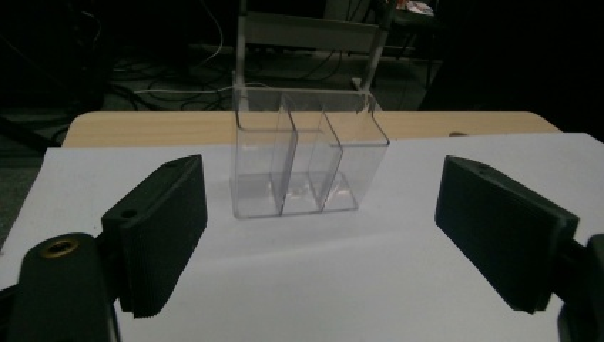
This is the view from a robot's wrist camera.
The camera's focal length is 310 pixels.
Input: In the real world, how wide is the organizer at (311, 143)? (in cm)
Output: I'd estimate 12.7 cm.
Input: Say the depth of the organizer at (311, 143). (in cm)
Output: That's 23.9 cm.
